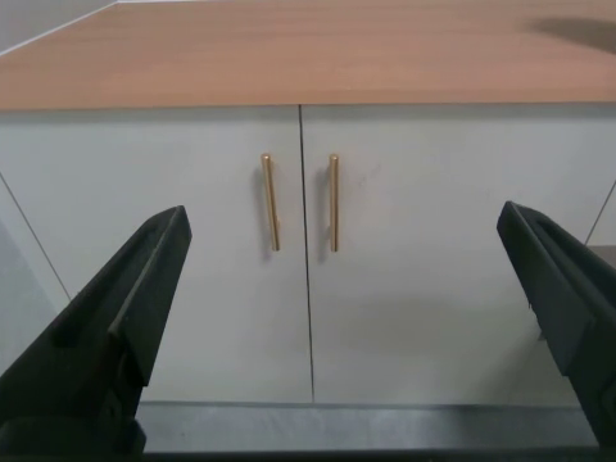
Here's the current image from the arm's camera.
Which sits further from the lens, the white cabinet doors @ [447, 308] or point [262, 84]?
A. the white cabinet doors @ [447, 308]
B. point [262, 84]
A
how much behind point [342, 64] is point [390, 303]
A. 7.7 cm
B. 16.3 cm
B
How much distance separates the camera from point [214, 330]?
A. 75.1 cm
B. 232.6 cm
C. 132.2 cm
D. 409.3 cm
A
